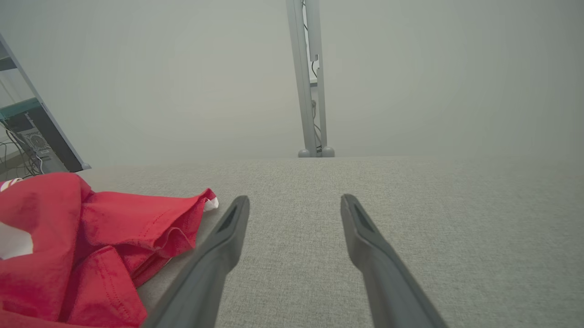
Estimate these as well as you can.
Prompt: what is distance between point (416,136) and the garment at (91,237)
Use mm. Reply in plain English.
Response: Somewhere around 703 millimetres.

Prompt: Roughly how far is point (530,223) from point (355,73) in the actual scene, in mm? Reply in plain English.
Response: 488 millimetres or so.

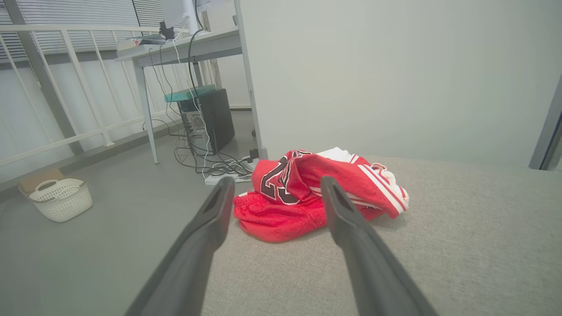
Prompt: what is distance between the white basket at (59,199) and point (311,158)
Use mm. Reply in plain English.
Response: Somewhere around 1344 millimetres.

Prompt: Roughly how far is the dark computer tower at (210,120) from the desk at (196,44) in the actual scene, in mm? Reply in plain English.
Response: 700 millimetres or so.

